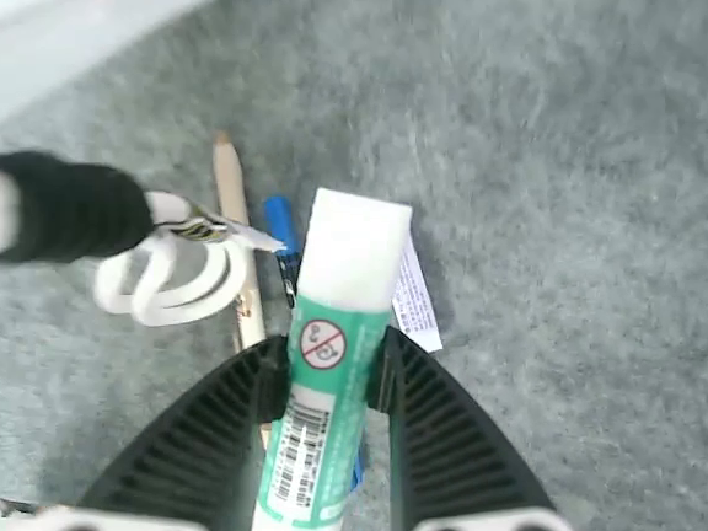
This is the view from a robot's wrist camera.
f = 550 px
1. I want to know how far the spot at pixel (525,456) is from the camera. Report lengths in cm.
It's roughly 25.7 cm from the lens.
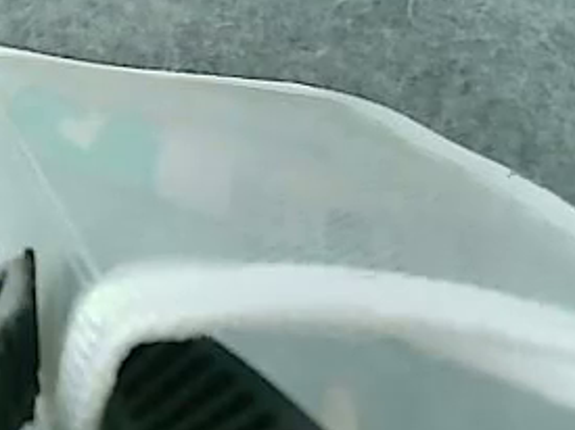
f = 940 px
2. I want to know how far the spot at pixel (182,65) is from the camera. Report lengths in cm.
It's roughly 33.1 cm from the lens.
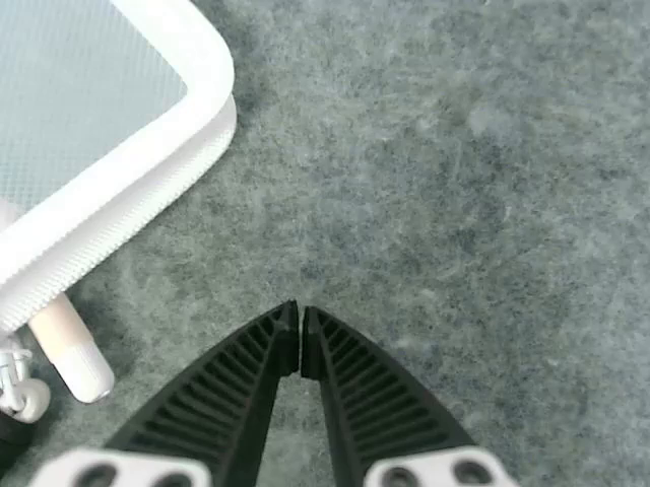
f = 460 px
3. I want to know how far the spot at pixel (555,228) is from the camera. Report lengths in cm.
It's roughly 14.0 cm from the lens.
